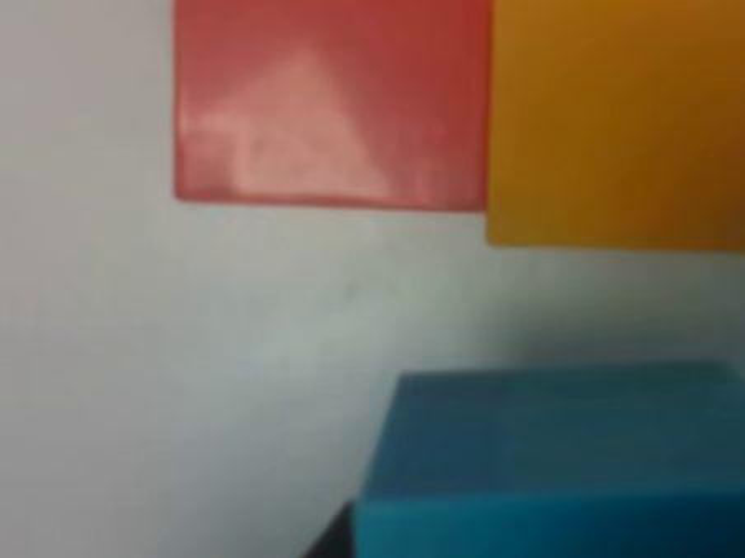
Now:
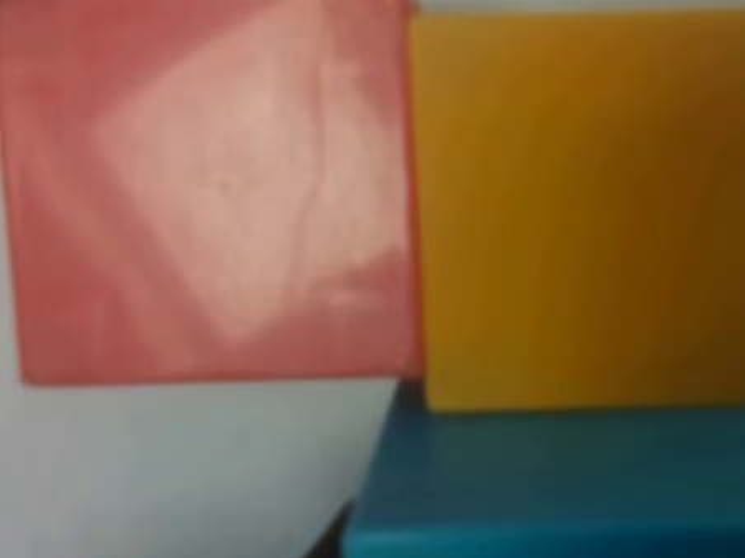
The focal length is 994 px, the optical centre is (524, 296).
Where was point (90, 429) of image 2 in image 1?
[222, 283]
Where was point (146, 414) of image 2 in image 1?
[267, 269]
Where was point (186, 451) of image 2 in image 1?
[301, 299]
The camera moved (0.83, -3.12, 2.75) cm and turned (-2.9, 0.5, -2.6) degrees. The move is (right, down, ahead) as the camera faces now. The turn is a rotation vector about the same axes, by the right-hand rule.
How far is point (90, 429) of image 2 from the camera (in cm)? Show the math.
In image 1: (222, 283)
Lens distortion: small
Without the rotation = (222, 283) rotated by (2.9, -0.5, 2.6) degrees = (214, 219)
Disparity in y = 219 − 429 = -210 px
Pixels from centre = 219 − 296 = -77 px
Depth = (focal length × move down − pixels from centre × move ahead) / disparity = (994 × (-3.12) − (-77) × 2.75) / (-210) = (-3101.28 − (-211.75)) / (-210) = -2889.53 / (-210) = 13.8 cm
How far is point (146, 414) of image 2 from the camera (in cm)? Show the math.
In image 1: (267, 269)
Lens distortion: small
Without the rotation = (267, 269) rotated by (2.9, -0.5, 2.6) degrees = (260, 207)
Disparity in y = 207 − 414 = -207 px
Pixels from centre = 207 − 296 = -89 px
Depth = (focal length × move down − pixels from centre × move ahead) / disparity = (994 × (-3.12) − (-89) × 2.75) / (-207) = (-3101.28 − (-244.75)) / (-207) = -2856.53 / (-207) = 13.8 cm
